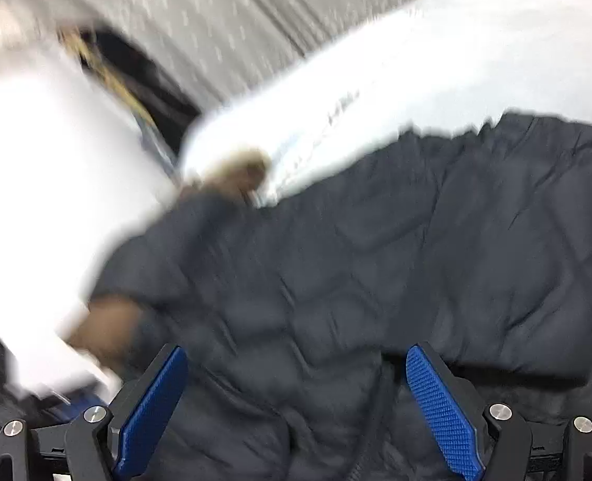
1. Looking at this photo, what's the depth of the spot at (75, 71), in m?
Looks like 1.785 metres.
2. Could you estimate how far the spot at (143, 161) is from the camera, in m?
2.181 metres.
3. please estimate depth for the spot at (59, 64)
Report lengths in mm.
Looks like 1649 millimetres.
